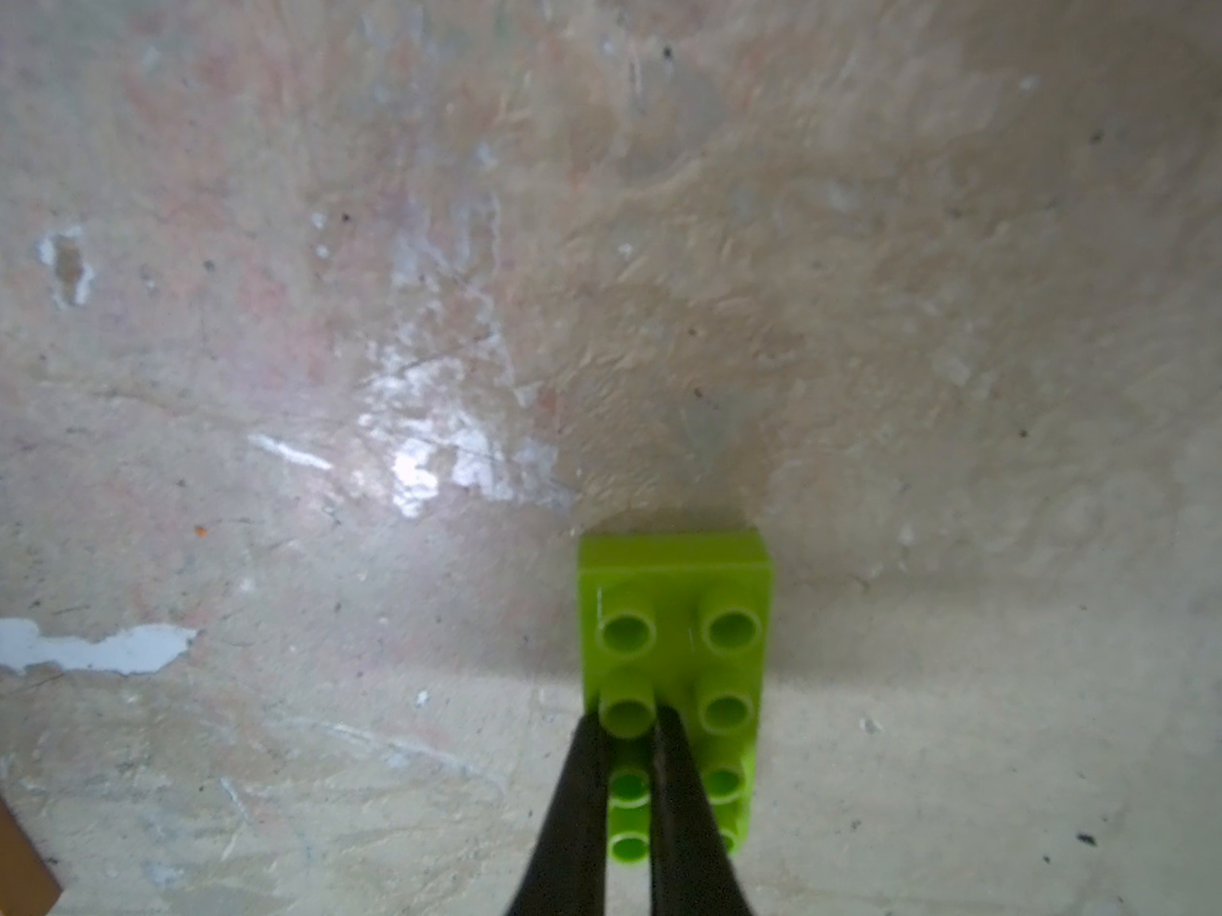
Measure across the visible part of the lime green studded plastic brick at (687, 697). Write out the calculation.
Actual span ≈ 3.0 cm
Edge pixels: (584, 700), (760, 695)
Span in pixels = √((760 - 584)² + (700 - 695)²) = 176 px
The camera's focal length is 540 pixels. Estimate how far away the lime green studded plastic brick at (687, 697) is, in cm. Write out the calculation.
Depth = focal length · actual span / span in pixels = 540 · 3.0 / 176 = 9.2 cm
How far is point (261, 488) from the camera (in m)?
0.09
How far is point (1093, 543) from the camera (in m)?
0.10
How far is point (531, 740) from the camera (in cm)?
11.0
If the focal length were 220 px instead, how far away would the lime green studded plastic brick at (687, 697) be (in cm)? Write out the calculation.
Depth = focal length · actual span / span in pixels = 220 · 3.0 / 176 = 3.8 cm
